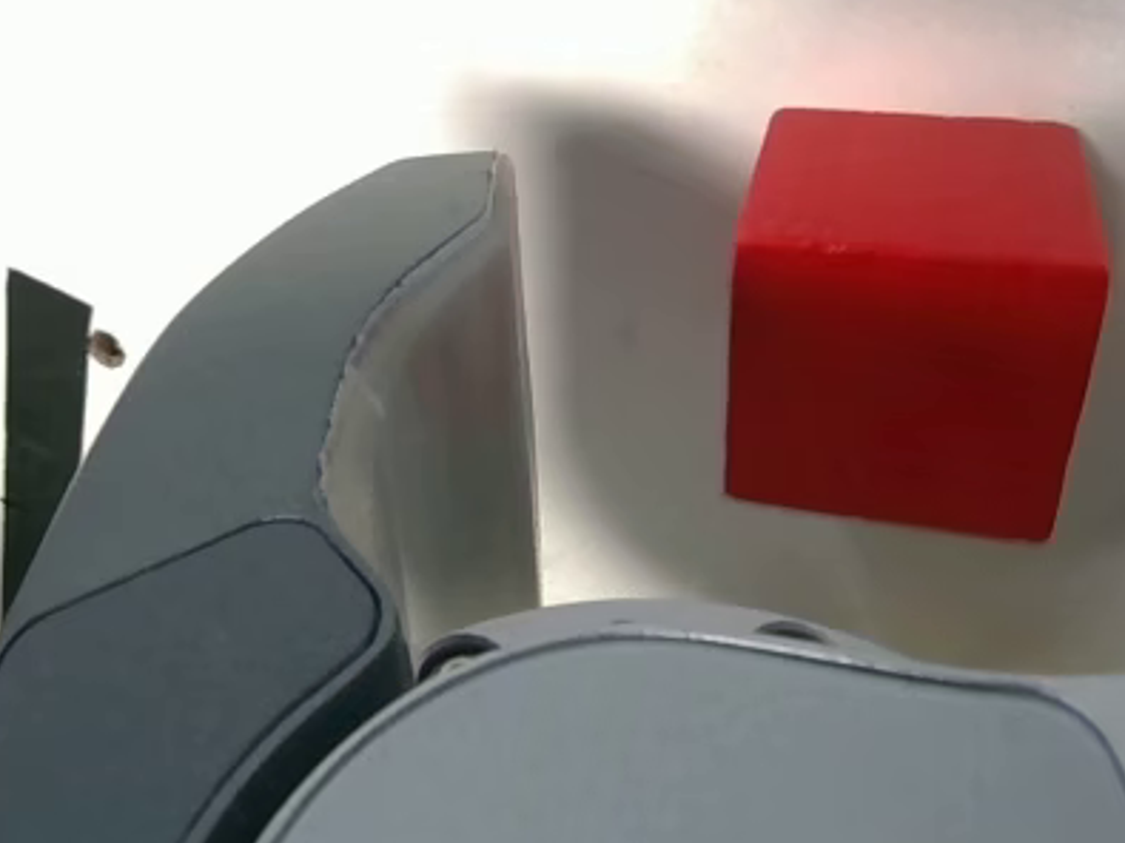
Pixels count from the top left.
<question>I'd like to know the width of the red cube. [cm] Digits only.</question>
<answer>3.9</answer>
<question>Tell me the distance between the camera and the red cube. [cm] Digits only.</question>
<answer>12.3</answer>
